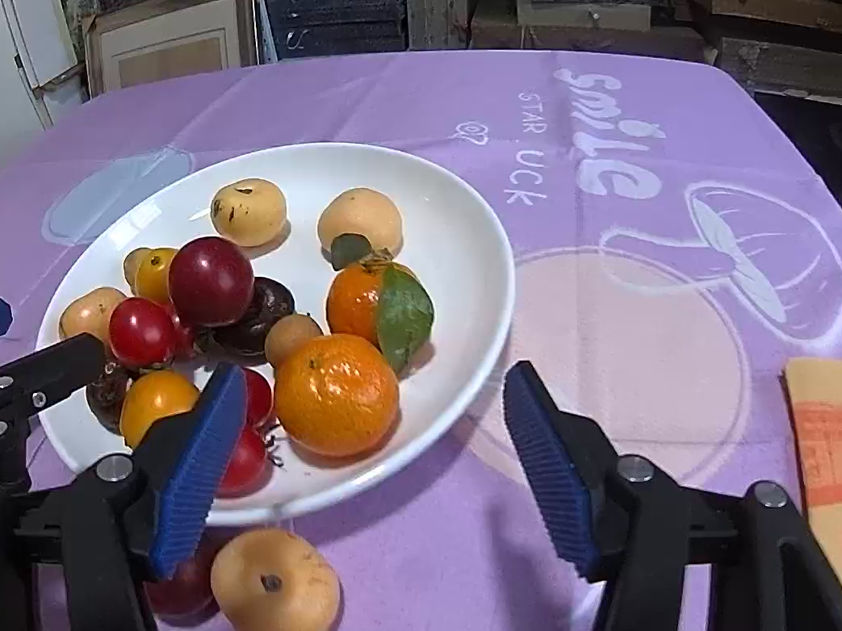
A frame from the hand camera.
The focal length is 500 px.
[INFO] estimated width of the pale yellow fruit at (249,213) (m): 0.045
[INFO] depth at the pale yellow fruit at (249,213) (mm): 279
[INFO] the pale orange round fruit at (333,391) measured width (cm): 4.6
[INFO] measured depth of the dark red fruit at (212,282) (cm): 20.3
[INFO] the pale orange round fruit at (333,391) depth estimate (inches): 6.6
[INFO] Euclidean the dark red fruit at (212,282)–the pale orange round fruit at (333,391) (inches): 2.9
